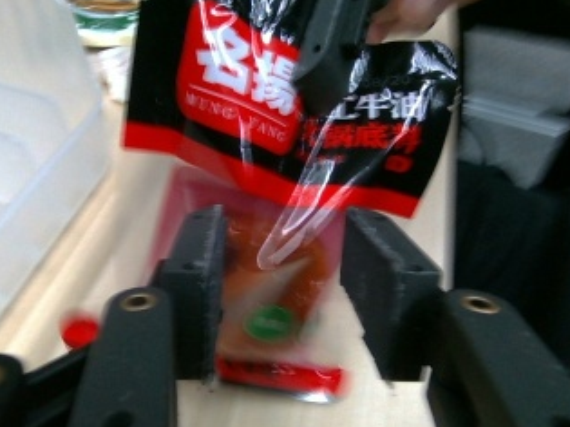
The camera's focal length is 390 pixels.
Need depth of point column 131, row 319 from the camera.
60 millimeters
Need depth of the red-and-black sachet located at column 292, row 96 from the camera.
133 millimeters
Need depth of point column 485, row 290 from the camera.
290 millimeters
Need depth of point column 203, row 192 from the camera.
124 millimeters
